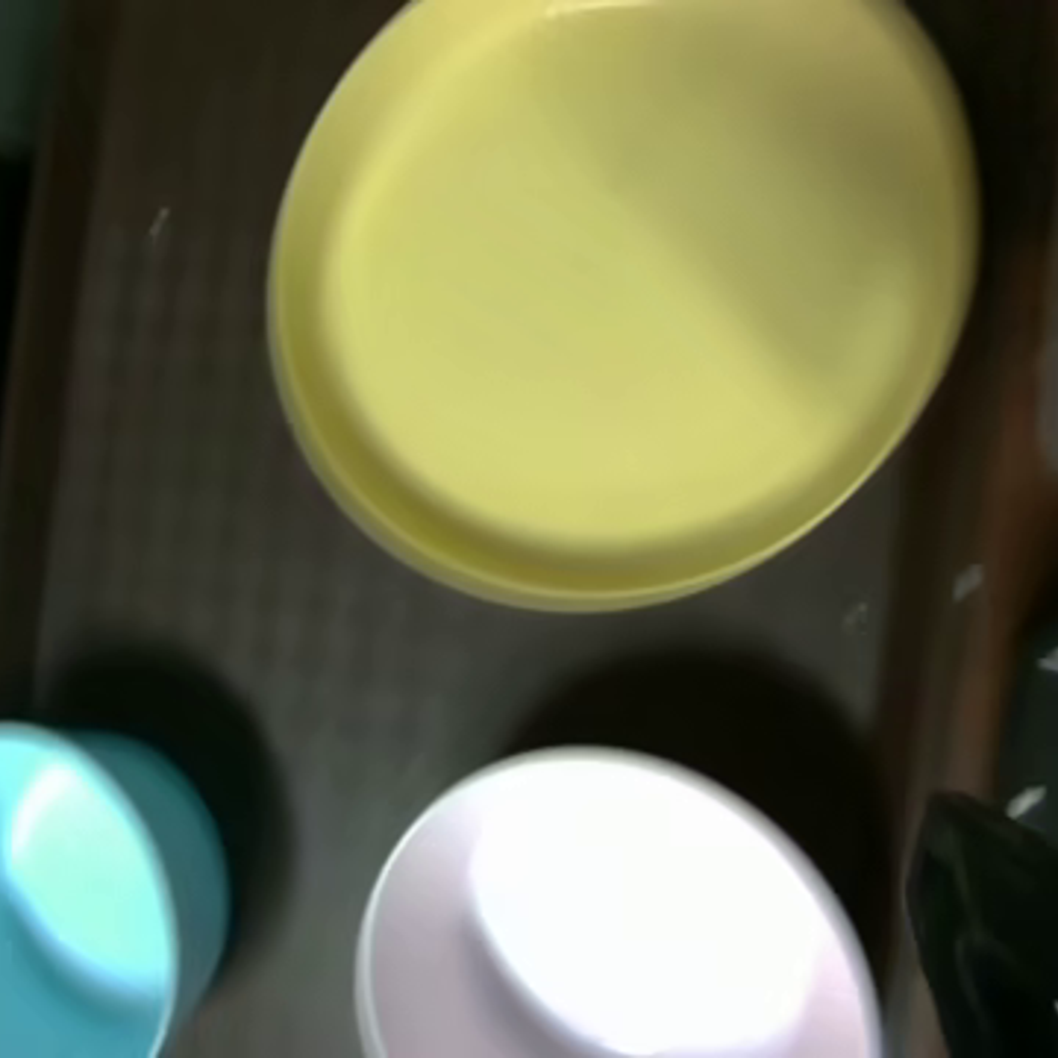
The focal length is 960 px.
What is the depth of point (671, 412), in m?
0.261
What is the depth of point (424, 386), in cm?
28.8
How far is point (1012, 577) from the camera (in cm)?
23.2
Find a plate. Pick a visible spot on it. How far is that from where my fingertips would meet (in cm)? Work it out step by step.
Where the fingertips would meet: pixel (424, 874), depth ~ 9.5 cm
Plate: pixel (627, 280), depth ~ 26.6 cm
Forward = object depth - fingertip depth = 26.6 - 9.5 = 17.1 cm
Right of the fingertips ~ 5.6 cm
Down from the fingertips ~ -10.3 cm
Distance = sqrt(forward**2 + right**2 + down**2) = sqrt(17.1**2 + 5.6**2 + (-10.3)**2) = 20.7 cm
